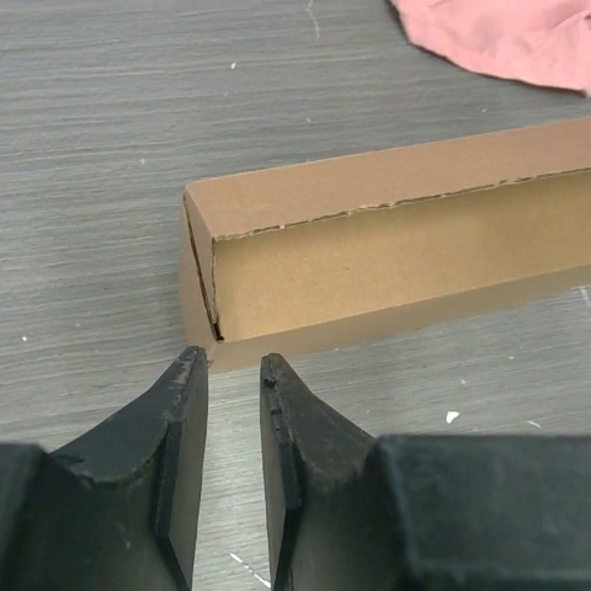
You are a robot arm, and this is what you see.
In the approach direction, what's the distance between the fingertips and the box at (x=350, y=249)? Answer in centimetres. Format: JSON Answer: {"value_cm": 6}
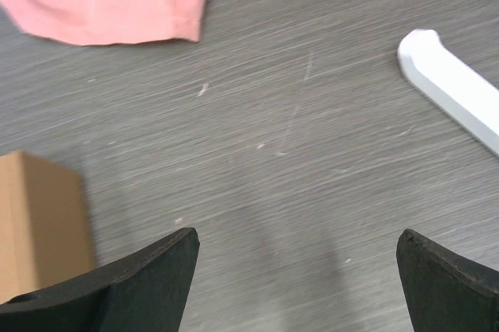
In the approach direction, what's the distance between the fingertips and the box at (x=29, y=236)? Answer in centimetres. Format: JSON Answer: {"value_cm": 3}
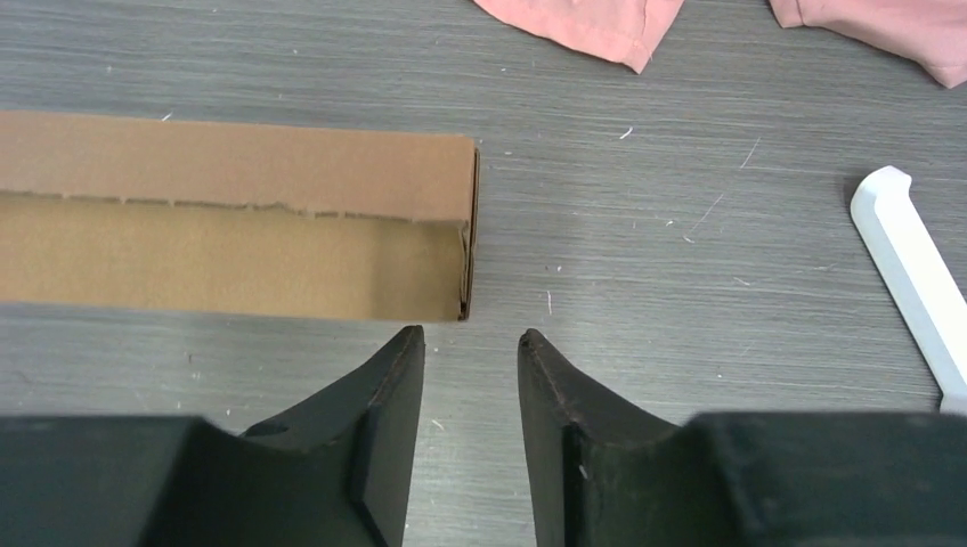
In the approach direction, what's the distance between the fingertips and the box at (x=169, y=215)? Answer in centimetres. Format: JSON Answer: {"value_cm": 4}
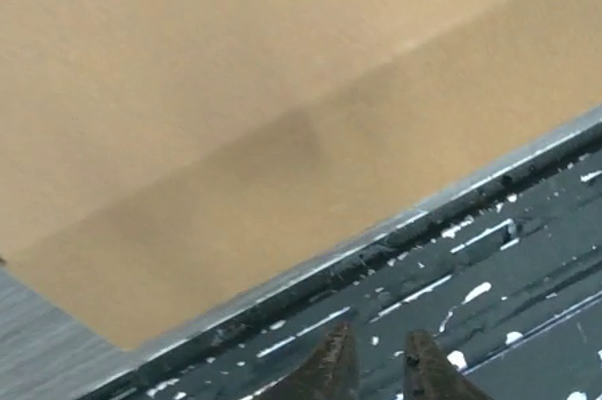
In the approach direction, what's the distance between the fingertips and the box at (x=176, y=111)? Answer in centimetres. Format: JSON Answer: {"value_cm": 6}
